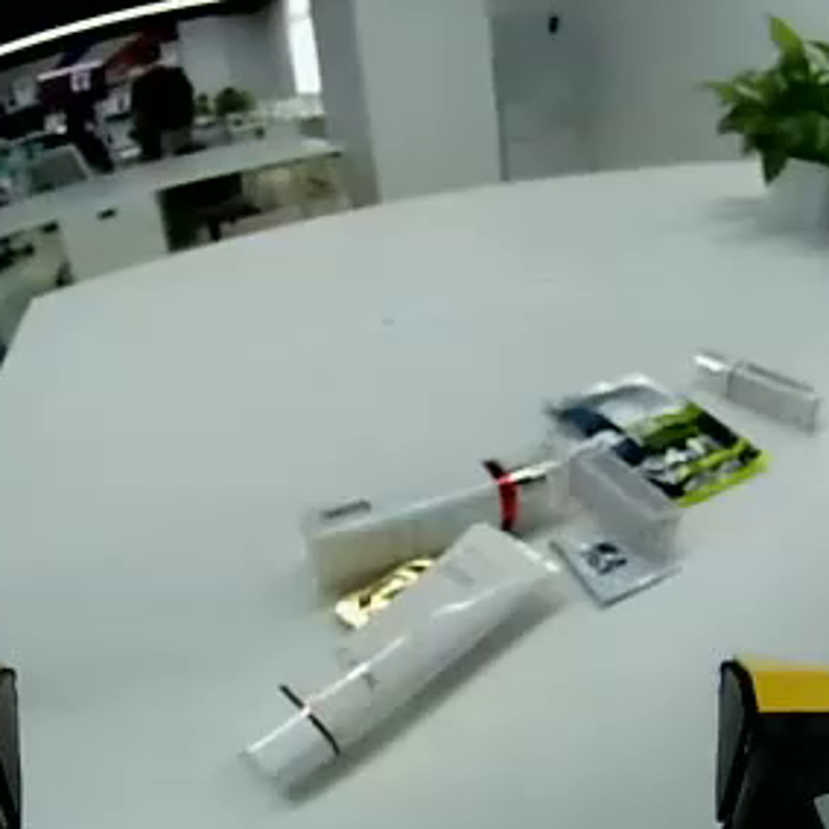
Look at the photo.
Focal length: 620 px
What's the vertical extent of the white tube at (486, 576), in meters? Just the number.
0.028
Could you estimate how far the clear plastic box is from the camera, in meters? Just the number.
0.339
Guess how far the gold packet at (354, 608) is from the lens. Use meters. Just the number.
0.340
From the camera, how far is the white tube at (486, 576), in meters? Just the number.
0.312
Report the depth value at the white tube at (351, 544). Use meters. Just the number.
0.349
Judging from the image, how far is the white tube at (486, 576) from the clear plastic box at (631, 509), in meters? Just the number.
0.104
